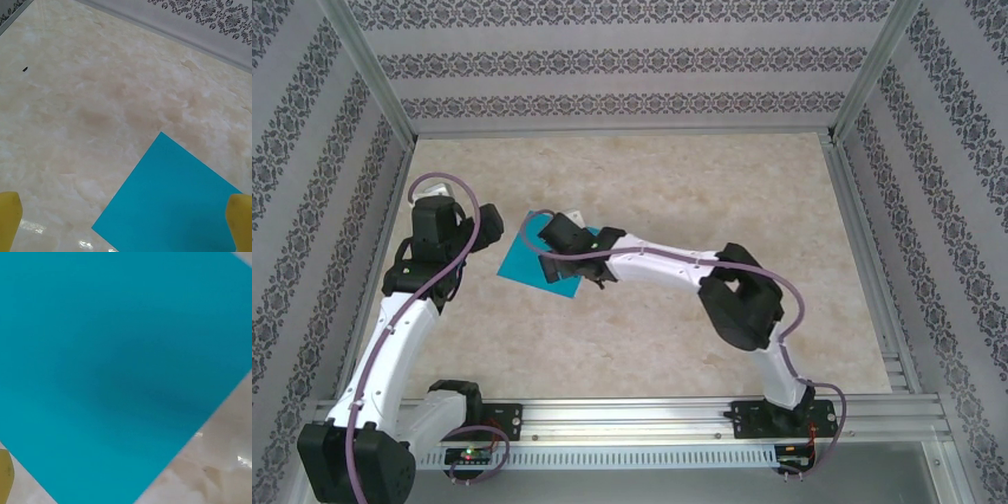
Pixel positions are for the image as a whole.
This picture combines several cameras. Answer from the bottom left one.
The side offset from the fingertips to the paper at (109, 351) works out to 2.2 centimetres to the left.
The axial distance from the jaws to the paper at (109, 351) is 8.9 centimetres.
